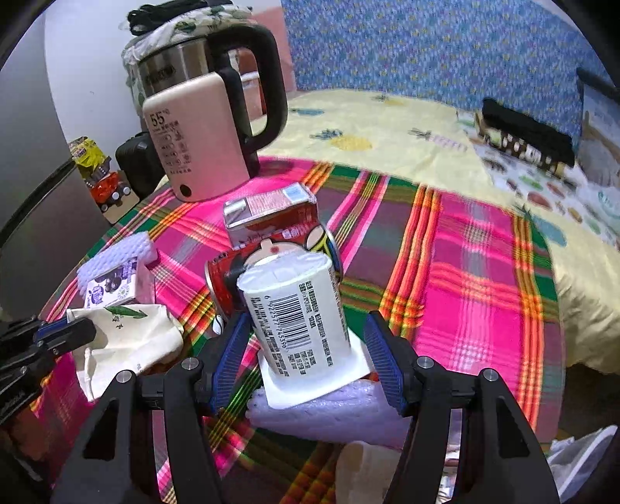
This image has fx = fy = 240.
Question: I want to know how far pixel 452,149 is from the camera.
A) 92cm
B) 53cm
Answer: B) 53cm

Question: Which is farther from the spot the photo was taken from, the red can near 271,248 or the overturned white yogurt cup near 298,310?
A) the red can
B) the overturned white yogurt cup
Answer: A) the red can

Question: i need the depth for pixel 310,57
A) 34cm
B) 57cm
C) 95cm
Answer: C) 95cm

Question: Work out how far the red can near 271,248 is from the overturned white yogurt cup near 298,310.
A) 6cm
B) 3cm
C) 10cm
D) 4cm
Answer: A) 6cm

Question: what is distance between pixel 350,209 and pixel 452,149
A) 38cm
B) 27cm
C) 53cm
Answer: C) 53cm

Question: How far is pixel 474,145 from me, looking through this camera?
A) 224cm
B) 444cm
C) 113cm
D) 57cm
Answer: D) 57cm

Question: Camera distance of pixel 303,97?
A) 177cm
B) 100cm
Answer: B) 100cm

